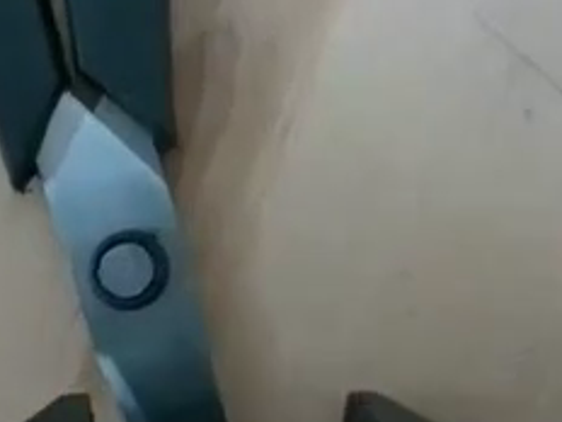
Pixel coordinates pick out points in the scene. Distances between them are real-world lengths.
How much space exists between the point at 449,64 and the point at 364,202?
0.021m

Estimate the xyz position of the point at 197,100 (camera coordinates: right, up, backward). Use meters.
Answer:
(-0.012, 0.015, -0.110)

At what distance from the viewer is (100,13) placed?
0.326 ft

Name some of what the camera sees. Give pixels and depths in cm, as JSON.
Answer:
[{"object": "blades", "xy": [182, 413], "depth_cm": 10.1}]

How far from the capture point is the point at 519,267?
0.362 feet

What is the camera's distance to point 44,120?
100 mm

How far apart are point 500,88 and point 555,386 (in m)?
0.040

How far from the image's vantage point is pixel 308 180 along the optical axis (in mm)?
110

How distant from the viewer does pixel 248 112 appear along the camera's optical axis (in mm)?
110

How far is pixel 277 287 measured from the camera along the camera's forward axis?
4.30 inches

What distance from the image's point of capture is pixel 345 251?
11.0 centimetres

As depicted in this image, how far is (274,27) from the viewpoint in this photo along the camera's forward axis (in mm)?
111

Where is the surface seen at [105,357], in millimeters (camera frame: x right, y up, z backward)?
(-23, -19, -100)

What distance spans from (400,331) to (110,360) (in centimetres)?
4.0
